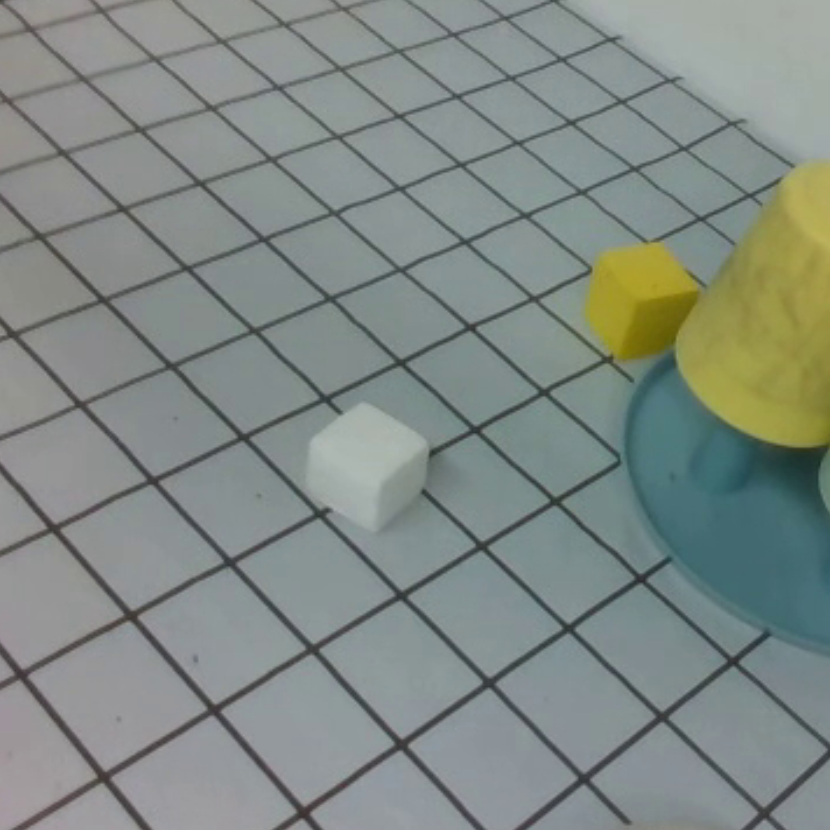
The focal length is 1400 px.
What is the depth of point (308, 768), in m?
0.453
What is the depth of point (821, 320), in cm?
48.3
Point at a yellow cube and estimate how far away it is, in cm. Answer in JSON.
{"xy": [639, 299], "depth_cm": 60.1}
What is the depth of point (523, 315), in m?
0.627
